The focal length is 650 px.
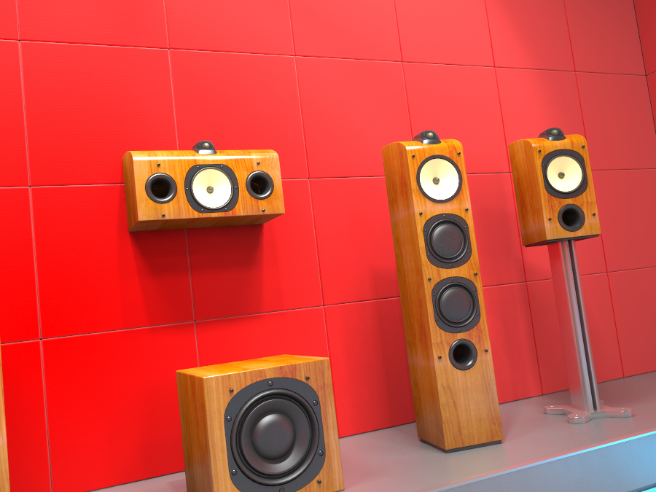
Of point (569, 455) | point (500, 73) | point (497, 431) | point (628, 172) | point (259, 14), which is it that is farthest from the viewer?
point (628, 172)

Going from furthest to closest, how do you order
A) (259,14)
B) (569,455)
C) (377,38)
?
(377,38), (259,14), (569,455)

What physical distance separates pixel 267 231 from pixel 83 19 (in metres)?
0.99

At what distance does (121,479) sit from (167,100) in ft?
4.31

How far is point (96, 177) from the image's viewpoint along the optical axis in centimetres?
220

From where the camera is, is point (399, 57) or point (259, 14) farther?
point (399, 57)

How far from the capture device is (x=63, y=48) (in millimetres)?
2204

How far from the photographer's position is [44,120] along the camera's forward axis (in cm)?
215

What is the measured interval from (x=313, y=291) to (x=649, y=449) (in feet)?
4.04

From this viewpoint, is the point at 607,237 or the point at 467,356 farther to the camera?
the point at 607,237

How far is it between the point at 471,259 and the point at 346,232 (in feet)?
1.95

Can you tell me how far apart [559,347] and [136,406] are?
1858 mm

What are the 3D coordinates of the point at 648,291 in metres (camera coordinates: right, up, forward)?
(1.58, -0.22, 3.22)

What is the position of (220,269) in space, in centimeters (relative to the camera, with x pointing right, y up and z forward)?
(-39, -8, 234)

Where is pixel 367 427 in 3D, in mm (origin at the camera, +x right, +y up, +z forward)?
(153, -698, 2498)

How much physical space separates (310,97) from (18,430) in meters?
1.58

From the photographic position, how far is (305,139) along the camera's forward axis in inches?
100

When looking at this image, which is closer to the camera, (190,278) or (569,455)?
(569,455)

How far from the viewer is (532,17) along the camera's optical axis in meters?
3.13

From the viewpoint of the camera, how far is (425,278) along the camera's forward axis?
2.09 metres

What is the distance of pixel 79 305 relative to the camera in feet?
6.96

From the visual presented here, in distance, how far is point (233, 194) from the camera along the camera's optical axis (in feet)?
7.05

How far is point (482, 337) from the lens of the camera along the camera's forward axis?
211 centimetres
